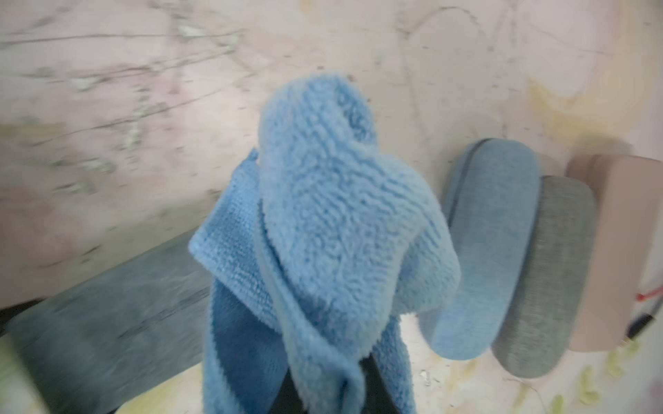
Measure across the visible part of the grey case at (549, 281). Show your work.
True size ≈ 16.1 cm
Opposite edges: (521, 377), (579, 181)
Size in pixels = √((579 - 521)² + (377 - 181)²) = 204 px
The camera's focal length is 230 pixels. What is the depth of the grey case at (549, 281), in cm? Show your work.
Distance from the camera = focal length · true size / size in pixels = 230 · 16.1 / 204 = 18.2 cm
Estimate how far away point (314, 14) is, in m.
0.16
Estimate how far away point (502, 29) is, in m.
0.19
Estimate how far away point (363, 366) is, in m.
0.07
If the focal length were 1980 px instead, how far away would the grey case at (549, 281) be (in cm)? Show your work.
Distance from the camera = focal length · true size / size in pixels = 1980 · 16.1 / 204 = 156.3 cm
